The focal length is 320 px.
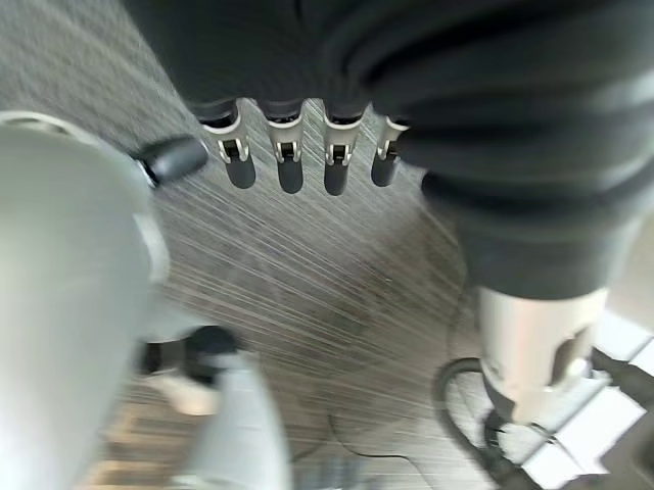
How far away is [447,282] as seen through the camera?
108.3cm

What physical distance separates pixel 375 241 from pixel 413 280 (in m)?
0.231

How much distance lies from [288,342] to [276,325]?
86 millimetres

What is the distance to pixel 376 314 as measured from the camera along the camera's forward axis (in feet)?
3.371

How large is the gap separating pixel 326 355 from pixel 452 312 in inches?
19.82

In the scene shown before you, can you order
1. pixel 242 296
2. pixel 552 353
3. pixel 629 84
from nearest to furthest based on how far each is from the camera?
pixel 629 84, pixel 552 353, pixel 242 296

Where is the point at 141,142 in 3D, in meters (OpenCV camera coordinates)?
(-0.321, -0.203, 0.540)

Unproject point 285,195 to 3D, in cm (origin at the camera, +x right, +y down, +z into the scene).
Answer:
(-10.3, -14.8, 69.8)

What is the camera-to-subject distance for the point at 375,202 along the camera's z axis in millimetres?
799

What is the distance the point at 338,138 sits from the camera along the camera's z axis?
129 millimetres

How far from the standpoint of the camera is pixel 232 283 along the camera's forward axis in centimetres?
76.2

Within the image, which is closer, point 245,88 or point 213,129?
point 245,88

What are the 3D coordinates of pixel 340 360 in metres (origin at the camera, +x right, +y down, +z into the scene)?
(0.027, 0.333, 1.081)

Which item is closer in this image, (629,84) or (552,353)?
(629,84)

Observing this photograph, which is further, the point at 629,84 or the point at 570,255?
the point at 570,255

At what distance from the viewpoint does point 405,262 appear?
952 mm

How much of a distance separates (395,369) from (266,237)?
79.8 centimetres

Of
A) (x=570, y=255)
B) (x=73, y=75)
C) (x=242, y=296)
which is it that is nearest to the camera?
(x=570, y=255)

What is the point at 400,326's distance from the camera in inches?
43.74

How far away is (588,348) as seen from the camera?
0.300ft

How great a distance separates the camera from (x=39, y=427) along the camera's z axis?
0.584ft

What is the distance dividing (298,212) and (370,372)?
0.724 meters

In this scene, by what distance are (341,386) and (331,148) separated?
1.140 m
